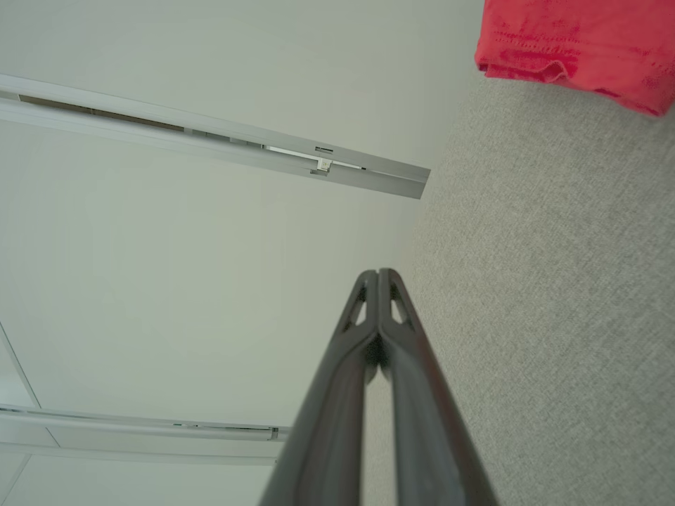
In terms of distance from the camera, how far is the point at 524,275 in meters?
0.201

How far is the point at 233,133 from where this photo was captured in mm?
690

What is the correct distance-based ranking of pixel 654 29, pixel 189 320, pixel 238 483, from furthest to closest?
pixel 238 483 → pixel 189 320 → pixel 654 29

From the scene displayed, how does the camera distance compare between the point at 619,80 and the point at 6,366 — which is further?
the point at 6,366

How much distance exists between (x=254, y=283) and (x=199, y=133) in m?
0.383

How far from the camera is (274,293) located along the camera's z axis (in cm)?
92.7

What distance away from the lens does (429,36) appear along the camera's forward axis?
1.910 feet

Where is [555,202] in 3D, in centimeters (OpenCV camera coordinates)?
(12.3, -2.9, 18.6)

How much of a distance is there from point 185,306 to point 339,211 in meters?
0.502

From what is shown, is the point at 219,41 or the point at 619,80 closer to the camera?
the point at 619,80

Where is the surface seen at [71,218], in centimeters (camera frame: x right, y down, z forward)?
(-59.5, -7.7, 81.0)

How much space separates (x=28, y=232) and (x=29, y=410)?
2.681 feet

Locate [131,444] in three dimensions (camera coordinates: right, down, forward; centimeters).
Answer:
(-77.7, 72.4, 134.8)

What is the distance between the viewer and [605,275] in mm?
149

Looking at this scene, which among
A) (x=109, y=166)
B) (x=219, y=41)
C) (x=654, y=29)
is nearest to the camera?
(x=654, y=29)

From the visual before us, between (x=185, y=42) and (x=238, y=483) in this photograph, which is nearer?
(x=185, y=42)

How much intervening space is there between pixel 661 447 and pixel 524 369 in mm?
74

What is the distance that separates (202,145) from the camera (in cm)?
70.8

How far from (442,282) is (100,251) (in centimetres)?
86.1

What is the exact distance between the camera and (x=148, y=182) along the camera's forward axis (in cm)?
75.9

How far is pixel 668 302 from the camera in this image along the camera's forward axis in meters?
0.122

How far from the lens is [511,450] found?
19.2cm

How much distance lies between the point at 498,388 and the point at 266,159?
2.079 ft
